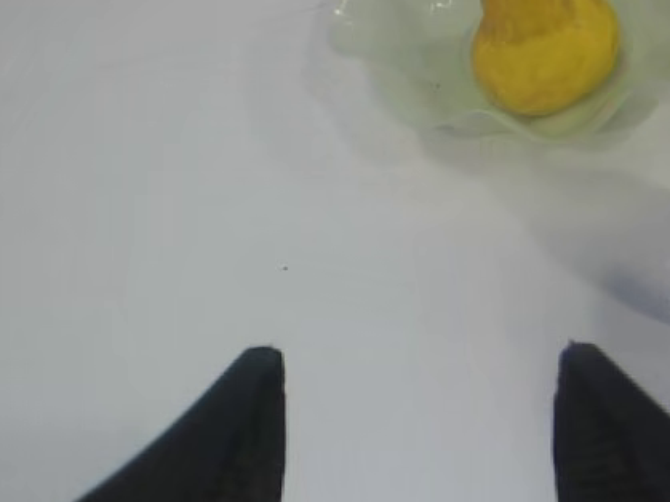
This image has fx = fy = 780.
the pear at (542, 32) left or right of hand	right
